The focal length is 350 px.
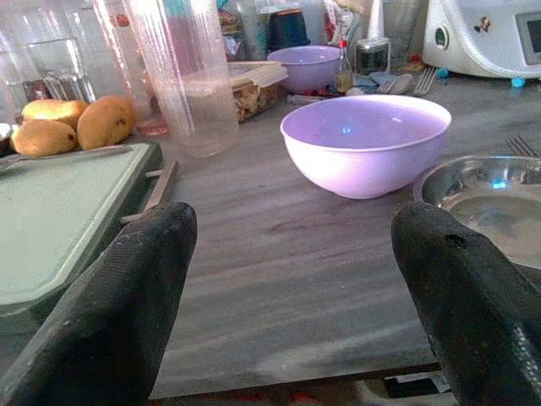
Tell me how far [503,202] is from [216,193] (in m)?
0.241

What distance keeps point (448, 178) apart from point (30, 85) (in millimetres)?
715

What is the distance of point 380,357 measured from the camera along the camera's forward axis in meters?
0.170

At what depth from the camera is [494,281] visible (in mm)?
60

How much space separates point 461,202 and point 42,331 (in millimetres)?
267

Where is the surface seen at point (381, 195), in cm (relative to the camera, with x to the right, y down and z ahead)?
(9.3, -0.4, 28.3)

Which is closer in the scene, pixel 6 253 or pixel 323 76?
pixel 6 253

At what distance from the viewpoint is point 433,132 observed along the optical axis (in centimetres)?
27.6

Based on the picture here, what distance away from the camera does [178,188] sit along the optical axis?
1.149 ft

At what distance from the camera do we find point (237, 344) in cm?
18.1

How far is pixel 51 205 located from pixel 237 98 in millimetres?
280

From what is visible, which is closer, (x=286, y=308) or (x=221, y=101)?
(x=286, y=308)

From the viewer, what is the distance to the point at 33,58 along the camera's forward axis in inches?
23.59

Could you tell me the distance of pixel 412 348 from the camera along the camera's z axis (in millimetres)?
170

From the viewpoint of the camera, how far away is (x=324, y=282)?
0.212 metres

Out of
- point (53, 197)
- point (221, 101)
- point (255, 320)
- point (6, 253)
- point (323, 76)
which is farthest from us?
point (323, 76)

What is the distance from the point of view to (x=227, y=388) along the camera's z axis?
0.559ft

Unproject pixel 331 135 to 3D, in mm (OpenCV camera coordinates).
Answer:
(59, -64, 332)

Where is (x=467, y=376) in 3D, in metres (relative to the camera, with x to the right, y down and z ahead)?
(0.039, 0.035, 0.066)

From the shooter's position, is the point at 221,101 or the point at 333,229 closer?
the point at 333,229

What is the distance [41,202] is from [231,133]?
0.216 meters

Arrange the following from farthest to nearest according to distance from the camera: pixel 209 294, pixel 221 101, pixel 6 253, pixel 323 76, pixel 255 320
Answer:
pixel 323 76, pixel 221 101, pixel 6 253, pixel 209 294, pixel 255 320

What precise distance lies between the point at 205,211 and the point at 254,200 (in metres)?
0.044
